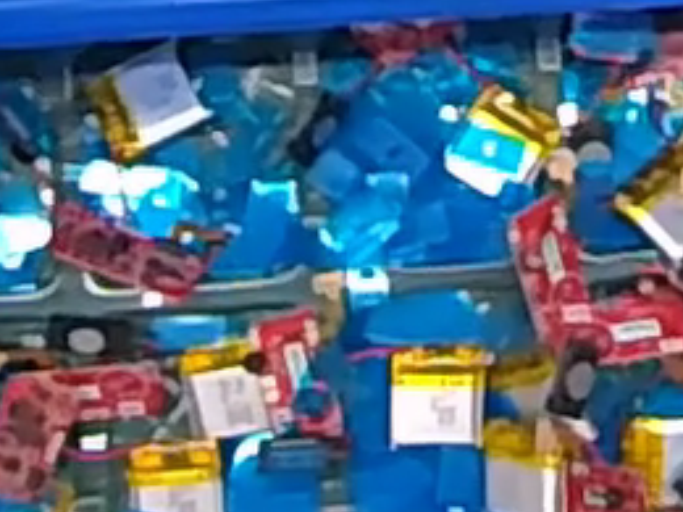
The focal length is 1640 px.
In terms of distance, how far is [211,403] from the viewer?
33.8 cm

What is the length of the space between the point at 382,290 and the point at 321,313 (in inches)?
0.54

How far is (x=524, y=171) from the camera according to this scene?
332 mm

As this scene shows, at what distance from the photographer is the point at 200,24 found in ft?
1.078

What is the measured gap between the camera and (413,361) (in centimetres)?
33.3

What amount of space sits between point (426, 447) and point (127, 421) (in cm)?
6.2

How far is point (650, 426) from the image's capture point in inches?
13.18

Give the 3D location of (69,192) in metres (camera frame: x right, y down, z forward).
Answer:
(-0.055, -0.013, 0.337)

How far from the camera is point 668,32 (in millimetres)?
330

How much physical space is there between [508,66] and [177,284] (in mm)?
80

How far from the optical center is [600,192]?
1.093ft

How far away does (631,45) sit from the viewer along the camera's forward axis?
326 mm

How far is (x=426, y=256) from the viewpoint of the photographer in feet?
1.094

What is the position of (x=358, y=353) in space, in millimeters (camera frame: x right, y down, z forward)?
(3, 20, 333)

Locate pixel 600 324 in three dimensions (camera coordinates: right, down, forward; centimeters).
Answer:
(5.0, 1.3, 31.7)

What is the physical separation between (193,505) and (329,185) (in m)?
0.071

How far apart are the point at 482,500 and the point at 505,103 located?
8.1cm

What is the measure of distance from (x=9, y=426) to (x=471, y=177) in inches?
4.15
